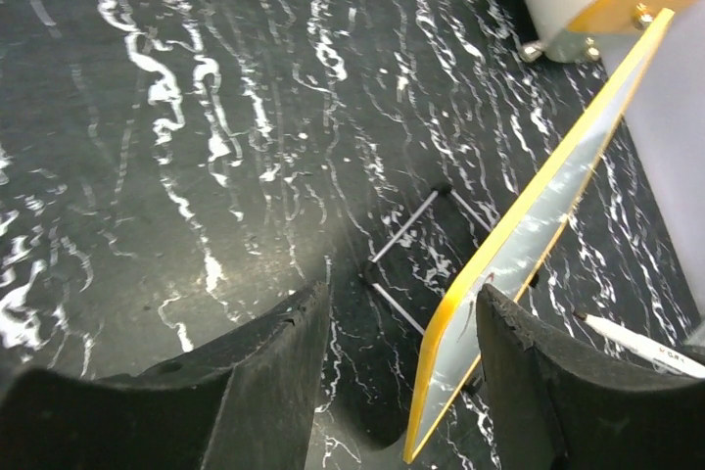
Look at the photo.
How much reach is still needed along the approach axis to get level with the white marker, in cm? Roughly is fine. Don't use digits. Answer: one centimetre
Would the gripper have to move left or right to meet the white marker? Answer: right
